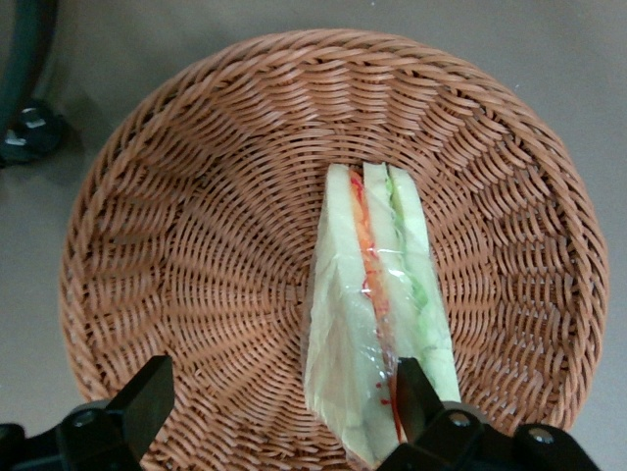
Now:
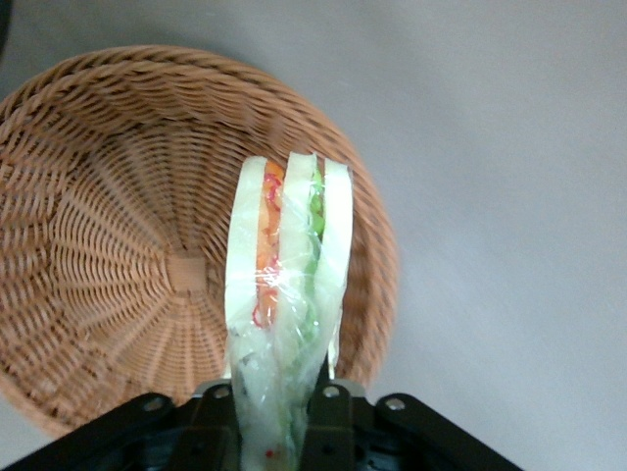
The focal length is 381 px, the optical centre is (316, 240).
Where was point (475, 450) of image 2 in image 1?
on the gripper
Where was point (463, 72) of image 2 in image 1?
out of view
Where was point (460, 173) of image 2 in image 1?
out of view
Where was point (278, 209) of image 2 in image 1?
moved
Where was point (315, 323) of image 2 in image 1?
moved
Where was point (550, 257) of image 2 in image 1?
out of view
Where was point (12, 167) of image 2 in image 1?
[148, 171]
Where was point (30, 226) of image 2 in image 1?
[149, 240]
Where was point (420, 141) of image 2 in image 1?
[597, 158]
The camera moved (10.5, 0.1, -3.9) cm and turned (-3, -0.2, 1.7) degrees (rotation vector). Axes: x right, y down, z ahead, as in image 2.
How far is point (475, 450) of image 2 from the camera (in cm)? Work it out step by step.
Same point in image 1: it moves with the camera, so can't triangulate
Depth ≈ 9.0 cm
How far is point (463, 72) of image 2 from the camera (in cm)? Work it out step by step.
Same point in image 1: out of view, so can't triangulate
Depth ≈ 27.1 cm
